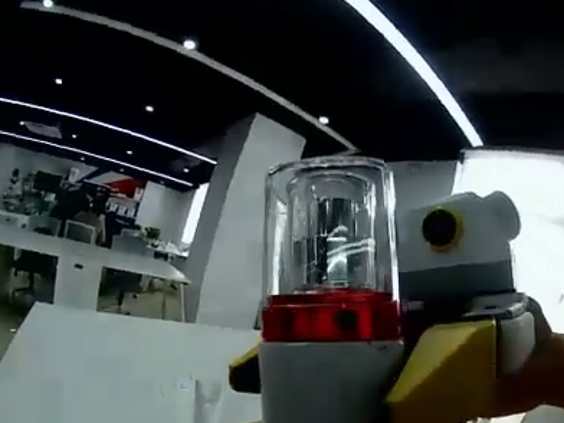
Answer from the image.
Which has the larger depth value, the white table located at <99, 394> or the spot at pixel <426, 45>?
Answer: spot at pixel <426, 45>
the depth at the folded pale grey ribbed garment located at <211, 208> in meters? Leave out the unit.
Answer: no folded pale grey ribbed garment in this image
